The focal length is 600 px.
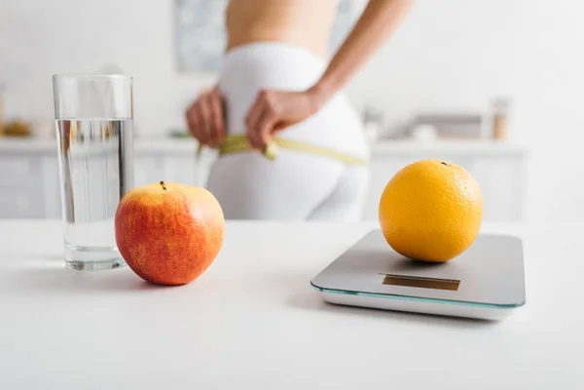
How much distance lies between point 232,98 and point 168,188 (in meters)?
0.67

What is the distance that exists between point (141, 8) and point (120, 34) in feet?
0.64

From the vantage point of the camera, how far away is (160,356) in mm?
360

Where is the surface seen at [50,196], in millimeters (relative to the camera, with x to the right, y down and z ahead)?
(-1181, 7, 2906)

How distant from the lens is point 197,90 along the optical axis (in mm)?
3471

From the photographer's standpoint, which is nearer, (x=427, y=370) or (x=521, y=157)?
(x=427, y=370)

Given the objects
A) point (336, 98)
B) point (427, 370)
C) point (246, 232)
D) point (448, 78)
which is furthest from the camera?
point (448, 78)

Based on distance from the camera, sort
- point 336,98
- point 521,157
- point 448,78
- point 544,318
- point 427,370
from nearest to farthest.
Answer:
point 427,370
point 544,318
point 336,98
point 521,157
point 448,78

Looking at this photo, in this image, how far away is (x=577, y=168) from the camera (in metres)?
3.40

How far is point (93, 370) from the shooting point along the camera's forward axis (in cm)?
35

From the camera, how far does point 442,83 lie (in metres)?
3.38

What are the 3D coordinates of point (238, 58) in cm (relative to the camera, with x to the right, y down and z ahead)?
(-10, -26, 113)

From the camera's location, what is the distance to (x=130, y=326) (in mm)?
414

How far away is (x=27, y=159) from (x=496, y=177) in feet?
7.47

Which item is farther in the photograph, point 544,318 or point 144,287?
point 144,287

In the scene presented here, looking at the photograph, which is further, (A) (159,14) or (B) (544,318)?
(A) (159,14)

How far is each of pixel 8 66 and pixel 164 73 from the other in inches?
35.9

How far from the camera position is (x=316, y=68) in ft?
3.76

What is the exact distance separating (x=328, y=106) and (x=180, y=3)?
2558 millimetres

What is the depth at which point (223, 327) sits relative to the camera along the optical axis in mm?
408

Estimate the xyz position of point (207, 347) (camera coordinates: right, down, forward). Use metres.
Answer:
(-0.05, 0.10, 0.37)

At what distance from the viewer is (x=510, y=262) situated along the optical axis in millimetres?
504

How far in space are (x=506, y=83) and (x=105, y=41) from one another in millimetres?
2308
